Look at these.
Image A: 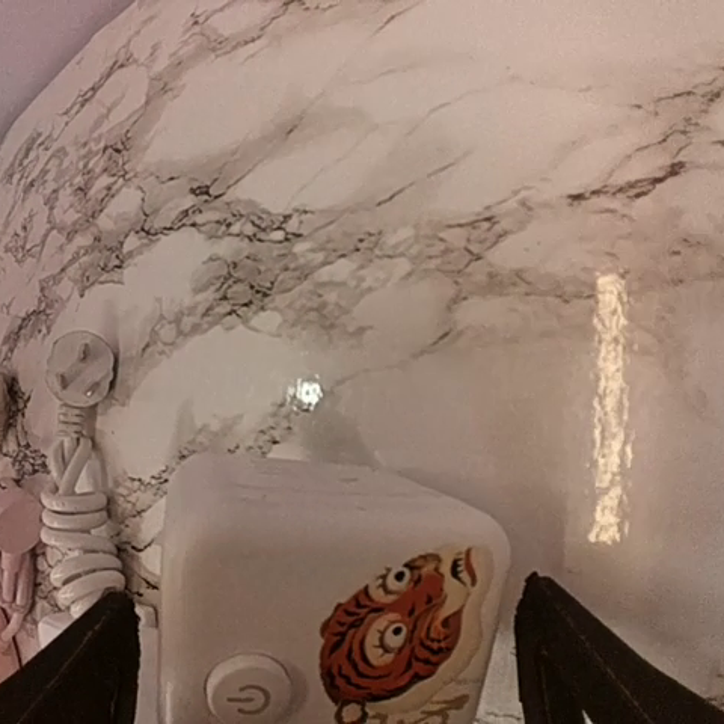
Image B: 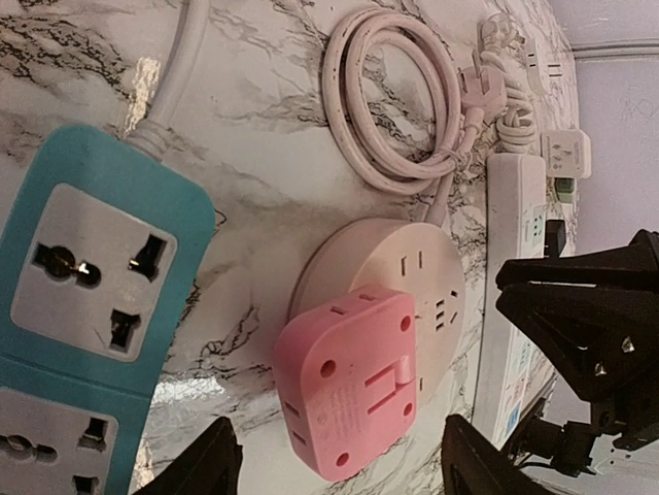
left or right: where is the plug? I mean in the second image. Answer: right
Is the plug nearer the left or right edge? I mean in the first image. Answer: left
